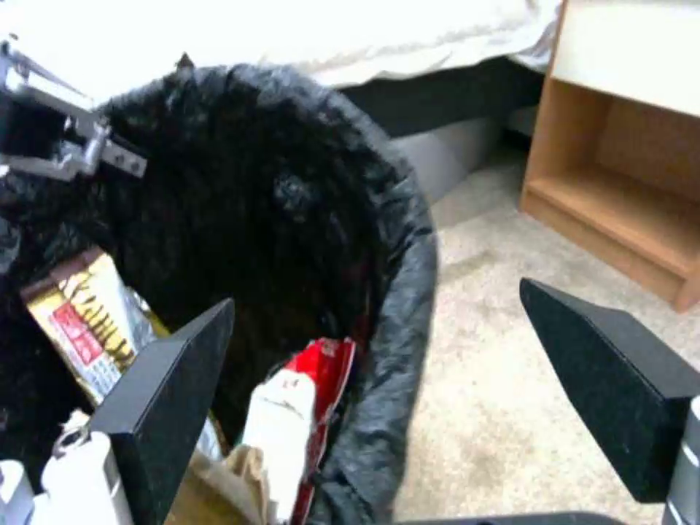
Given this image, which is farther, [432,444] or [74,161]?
[432,444]

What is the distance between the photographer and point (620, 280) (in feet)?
2.562

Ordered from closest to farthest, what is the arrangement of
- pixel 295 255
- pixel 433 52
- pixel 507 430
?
pixel 295 255
pixel 507 430
pixel 433 52

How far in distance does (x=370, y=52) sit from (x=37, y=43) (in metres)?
0.459

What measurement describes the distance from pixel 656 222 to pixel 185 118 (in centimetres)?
99.6

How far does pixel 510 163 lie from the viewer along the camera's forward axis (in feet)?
3.951

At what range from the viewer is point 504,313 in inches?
27.77

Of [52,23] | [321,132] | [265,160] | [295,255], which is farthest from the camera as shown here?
[52,23]

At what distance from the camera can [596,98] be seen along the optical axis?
3.132 ft

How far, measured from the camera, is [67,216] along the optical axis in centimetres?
23.8

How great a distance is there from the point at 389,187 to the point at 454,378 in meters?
0.461

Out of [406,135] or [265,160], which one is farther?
[406,135]

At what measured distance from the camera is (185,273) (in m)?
0.324

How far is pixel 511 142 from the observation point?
1325 mm

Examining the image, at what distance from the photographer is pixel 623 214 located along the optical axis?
2.757ft

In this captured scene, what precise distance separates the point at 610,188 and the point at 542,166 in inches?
7.06

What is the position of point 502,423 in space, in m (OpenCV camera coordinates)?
(0.230, 0.186, 0.538)

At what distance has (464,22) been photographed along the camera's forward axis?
693mm

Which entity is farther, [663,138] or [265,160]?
[663,138]

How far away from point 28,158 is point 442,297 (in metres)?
0.665

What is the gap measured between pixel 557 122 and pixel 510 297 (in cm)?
41.8

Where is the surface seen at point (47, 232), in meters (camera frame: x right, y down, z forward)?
(-0.195, -0.013, 0.230)

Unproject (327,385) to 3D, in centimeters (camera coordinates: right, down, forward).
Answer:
(-2.0, 8.7, 33.0)
